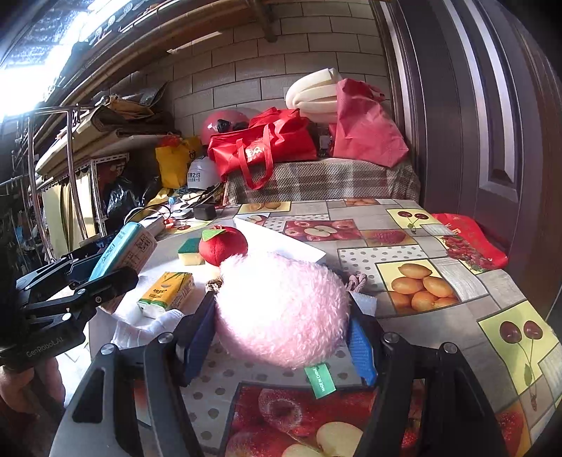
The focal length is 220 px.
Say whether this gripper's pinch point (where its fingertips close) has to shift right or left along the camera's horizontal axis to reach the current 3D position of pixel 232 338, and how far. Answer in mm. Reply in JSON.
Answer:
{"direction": "left", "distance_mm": 22}

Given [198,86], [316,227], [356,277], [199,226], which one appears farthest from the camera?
[198,86]

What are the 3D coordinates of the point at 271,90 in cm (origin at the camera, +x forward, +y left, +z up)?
(92.2, 3.6, 75.6)

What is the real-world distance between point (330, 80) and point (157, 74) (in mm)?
1123

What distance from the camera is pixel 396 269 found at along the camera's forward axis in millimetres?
290

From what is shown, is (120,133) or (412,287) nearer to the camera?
(412,287)

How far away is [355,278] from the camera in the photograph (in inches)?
9.43

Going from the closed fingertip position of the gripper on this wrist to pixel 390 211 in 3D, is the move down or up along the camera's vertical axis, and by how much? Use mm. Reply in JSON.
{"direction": "up", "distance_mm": 107}

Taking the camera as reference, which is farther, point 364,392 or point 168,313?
point 168,313

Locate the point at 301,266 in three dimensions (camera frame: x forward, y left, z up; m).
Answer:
(0.105, -0.011, -0.013)

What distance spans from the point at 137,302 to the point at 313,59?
1.211 meters

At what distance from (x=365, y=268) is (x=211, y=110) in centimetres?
113.9

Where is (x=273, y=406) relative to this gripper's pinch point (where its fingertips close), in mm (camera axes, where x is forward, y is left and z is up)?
(3, 5, -94)

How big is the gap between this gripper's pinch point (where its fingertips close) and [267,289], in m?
0.035

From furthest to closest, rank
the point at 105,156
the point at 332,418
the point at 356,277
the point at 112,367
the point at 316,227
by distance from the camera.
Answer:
the point at 105,156, the point at 316,227, the point at 356,277, the point at 332,418, the point at 112,367

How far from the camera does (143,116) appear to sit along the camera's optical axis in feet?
2.728

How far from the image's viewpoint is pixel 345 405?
0.411ft

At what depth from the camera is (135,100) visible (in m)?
0.746

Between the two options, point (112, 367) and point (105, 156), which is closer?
point (112, 367)

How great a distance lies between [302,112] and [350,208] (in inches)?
18.47

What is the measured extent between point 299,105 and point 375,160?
1.197 ft

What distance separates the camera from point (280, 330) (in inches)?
3.35

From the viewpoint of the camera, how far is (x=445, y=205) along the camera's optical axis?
25.12 inches

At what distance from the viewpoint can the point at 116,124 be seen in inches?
25.10

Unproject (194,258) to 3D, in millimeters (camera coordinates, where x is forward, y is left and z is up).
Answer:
(346, 142, -32)

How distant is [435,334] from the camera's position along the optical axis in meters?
0.168
